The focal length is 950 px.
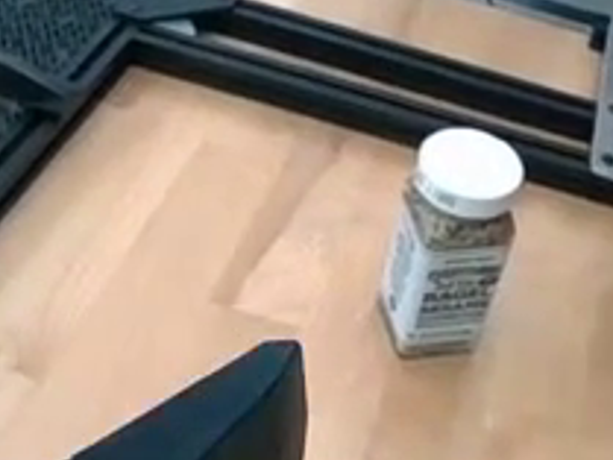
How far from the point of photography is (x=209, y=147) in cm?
54.3

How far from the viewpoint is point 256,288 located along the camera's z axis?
1.556 ft

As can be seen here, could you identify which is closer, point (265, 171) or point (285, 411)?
point (285, 411)

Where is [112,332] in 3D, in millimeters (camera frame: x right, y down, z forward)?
(-85, 47, 448)

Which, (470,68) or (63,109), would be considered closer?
(63,109)

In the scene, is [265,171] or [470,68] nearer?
[265,171]

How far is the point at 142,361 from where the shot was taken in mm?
438

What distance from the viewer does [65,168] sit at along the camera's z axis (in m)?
0.520

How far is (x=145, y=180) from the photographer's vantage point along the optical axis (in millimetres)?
520

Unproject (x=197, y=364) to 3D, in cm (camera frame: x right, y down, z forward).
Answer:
(-4.7, 6.1, 44.0)

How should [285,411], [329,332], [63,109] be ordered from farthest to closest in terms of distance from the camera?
[63,109], [329,332], [285,411]

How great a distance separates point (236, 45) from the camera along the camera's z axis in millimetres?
605

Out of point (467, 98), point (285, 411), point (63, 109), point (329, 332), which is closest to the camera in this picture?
point (285, 411)

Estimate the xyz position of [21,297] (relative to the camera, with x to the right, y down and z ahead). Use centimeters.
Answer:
(-12.7, 3.1, 45.7)

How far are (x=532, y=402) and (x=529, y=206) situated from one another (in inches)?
5.43

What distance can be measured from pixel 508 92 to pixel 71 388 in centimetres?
31.5

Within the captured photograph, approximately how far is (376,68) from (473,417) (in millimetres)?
252

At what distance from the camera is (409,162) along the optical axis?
55.3cm

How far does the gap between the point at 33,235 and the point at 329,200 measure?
150mm

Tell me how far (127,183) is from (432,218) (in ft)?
0.621

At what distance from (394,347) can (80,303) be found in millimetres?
147

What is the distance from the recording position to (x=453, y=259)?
0.405 metres

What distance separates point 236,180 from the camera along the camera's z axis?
52.8 cm
